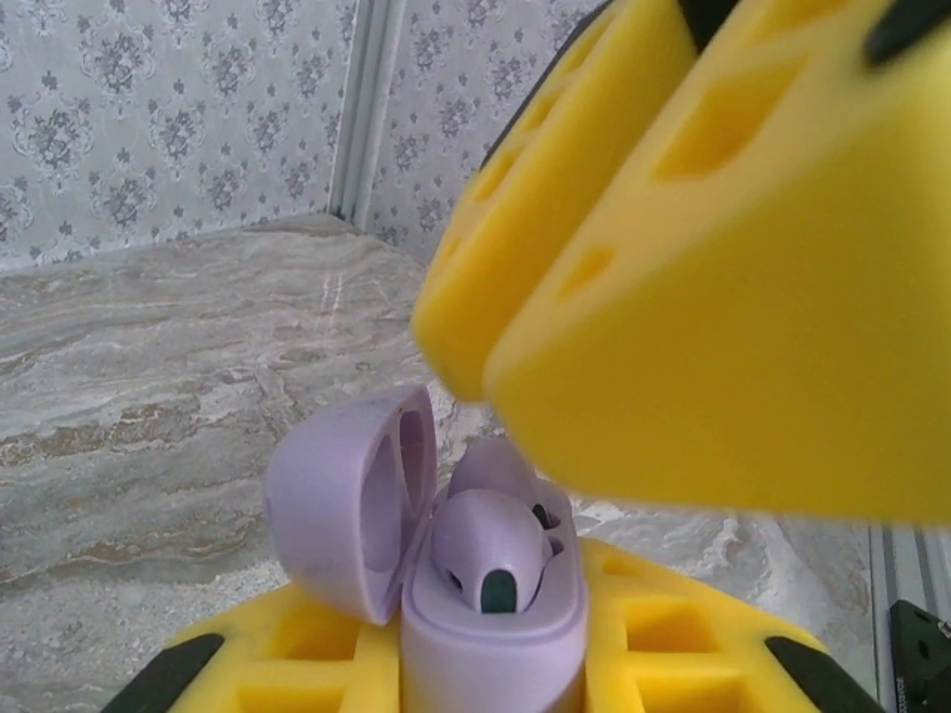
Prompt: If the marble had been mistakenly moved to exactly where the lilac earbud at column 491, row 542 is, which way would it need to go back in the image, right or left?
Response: left

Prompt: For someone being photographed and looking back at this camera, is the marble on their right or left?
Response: right

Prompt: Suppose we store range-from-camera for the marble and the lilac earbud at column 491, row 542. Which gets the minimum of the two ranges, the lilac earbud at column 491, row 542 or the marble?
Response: the lilac earbud

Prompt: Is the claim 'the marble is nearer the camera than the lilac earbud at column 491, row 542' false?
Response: yes

